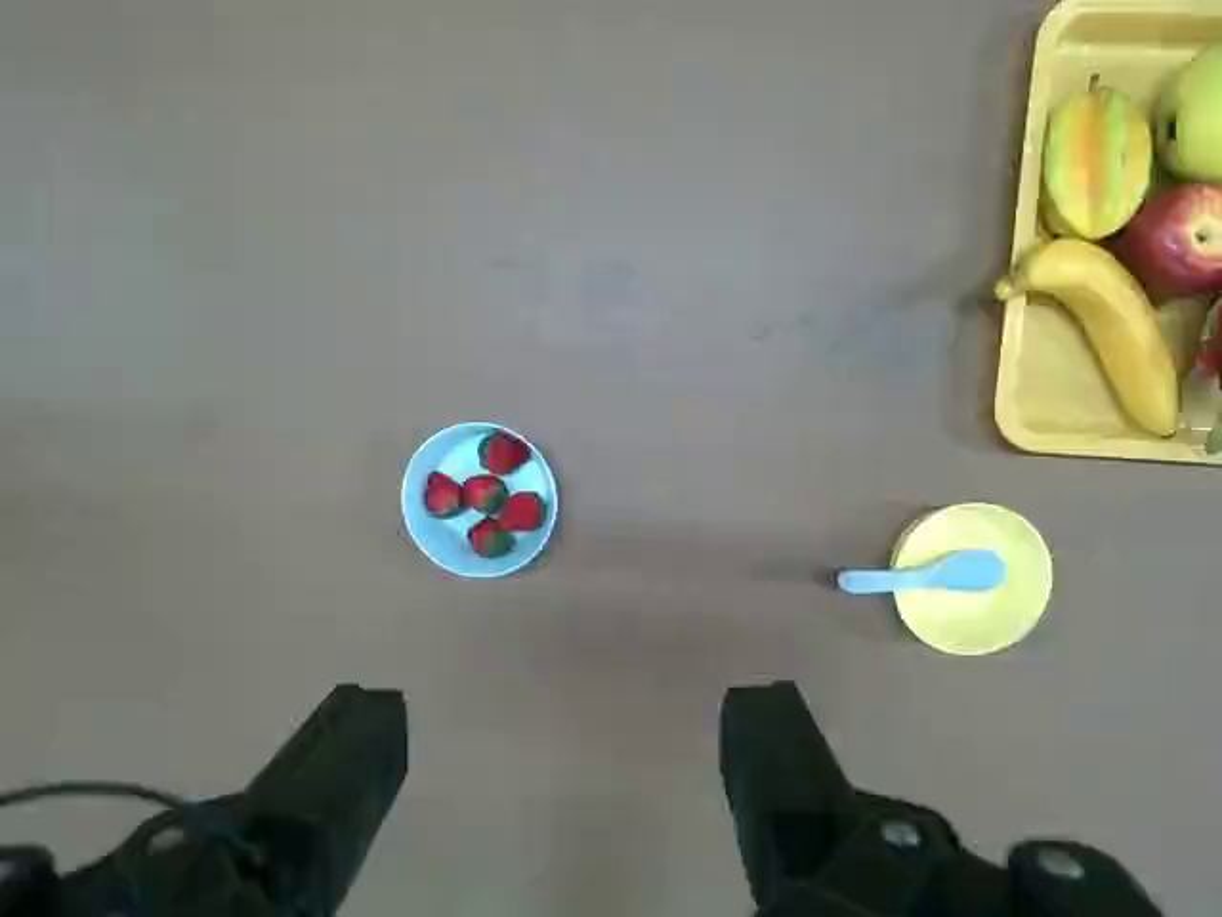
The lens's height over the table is 59.9 cm.
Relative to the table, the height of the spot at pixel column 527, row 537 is 2.5 cm.
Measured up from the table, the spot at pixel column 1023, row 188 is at 2.9 cm.
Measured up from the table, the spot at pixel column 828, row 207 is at 0.0 cm.
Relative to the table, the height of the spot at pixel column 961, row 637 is 3.6 cm.
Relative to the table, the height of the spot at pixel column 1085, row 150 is 5.2 cm.
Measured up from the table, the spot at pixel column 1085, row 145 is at 5.1 cm.
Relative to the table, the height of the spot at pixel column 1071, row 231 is 3.9 cm.
